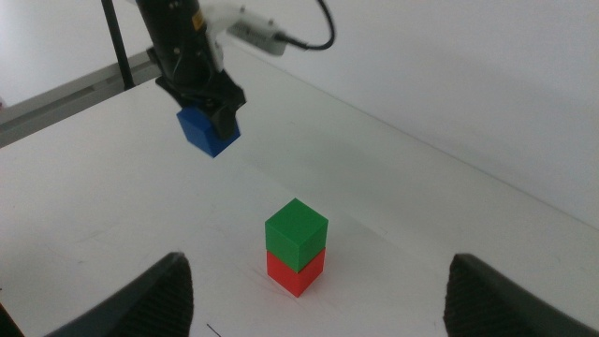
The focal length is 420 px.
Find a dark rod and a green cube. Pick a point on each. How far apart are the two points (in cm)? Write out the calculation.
Dark rod: pixel (113, 17), depth ≈ 76.6 cm
Green cube: pixel (296, 226), depth ≈ 45.7 cm
Difference across the image ≈ 46.9 cm
Depth difference = 76.6 − 45.7 = 30.9 cm
Distance = √(difference across the image² + depth difference²) = √(46.9² + 30.9²) = 56.2 cm
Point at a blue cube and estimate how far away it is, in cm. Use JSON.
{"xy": [198, 130], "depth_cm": 46.3}
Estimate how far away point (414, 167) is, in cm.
68.9
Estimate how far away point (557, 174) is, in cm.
60.7
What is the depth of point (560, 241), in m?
0.591
